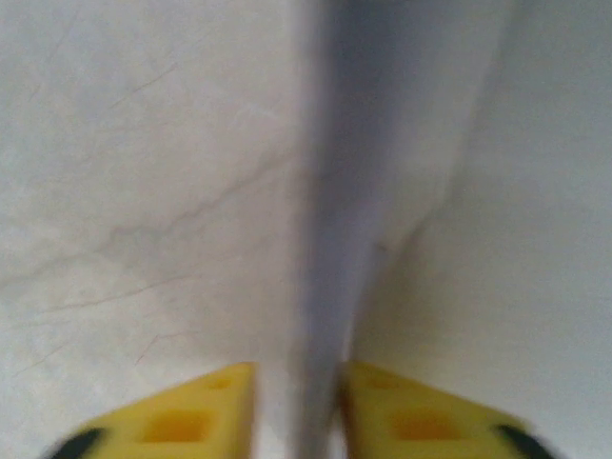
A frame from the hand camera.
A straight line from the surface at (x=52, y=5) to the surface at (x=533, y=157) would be 6 inches long.
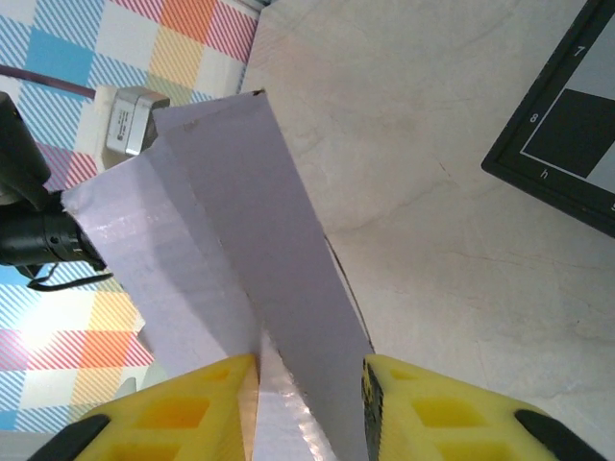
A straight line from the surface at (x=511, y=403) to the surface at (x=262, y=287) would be 2 inches long.
